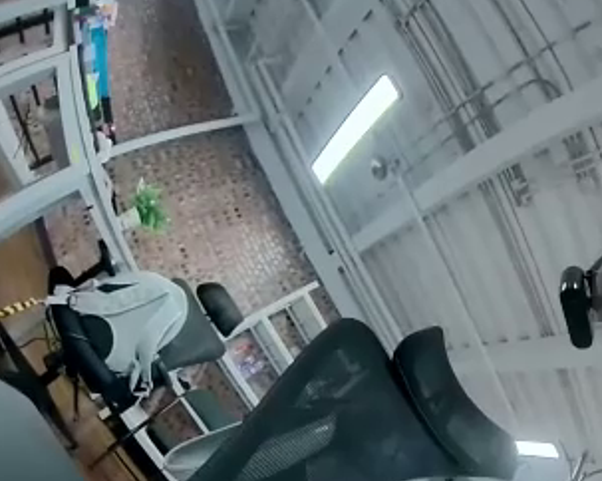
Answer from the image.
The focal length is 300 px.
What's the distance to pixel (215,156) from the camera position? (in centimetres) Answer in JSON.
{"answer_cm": 320.3}
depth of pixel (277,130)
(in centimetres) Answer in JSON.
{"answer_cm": 323.9}
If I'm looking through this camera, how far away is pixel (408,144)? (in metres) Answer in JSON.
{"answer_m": 2.300}
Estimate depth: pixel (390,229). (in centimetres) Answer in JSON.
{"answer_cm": 229.8}
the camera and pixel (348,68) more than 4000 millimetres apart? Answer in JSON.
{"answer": false}
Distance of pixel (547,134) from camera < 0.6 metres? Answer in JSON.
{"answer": false}
